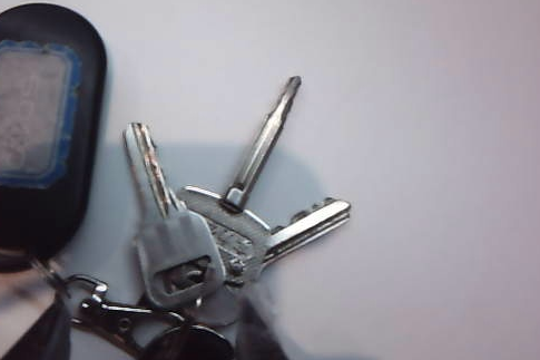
my fingertips and the fob seen at (x=18, y=161), less than 20 mm apart? True or false?
=> False
